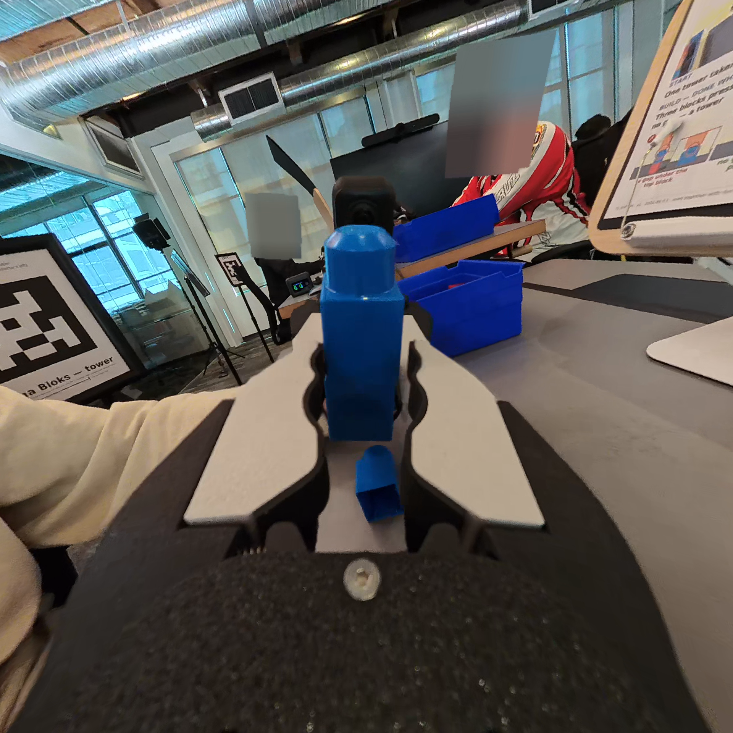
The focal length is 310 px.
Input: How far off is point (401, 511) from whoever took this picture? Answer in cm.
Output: About 23.6 cm
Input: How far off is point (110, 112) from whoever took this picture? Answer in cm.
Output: About 363.0 cm
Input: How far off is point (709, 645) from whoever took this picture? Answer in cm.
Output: About 12.9 cm
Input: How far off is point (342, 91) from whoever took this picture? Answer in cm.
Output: About 379.2 cm
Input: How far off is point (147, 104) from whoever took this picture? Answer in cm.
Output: About 365.6 cm
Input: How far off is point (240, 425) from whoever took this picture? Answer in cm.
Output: About 8.3 cm
